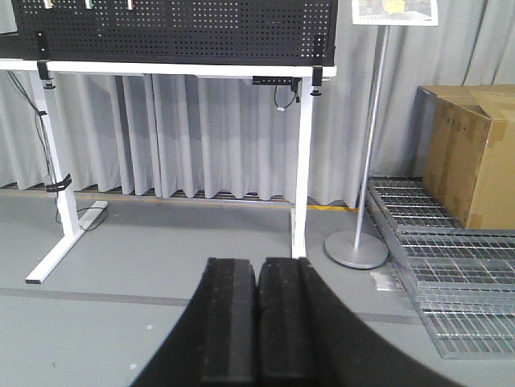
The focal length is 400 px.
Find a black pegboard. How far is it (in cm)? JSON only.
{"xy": [261, 32], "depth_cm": 122.7}
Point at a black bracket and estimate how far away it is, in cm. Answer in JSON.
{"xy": [61, 185], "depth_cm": 174.6}
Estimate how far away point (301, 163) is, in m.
1.612
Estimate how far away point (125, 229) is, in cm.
197.4
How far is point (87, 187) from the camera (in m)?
2.356
